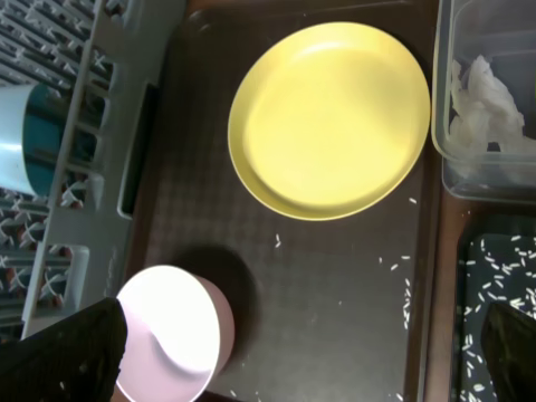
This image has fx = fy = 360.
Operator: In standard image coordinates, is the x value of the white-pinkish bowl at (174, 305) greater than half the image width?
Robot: no
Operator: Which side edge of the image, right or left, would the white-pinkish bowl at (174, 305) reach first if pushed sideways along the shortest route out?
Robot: left
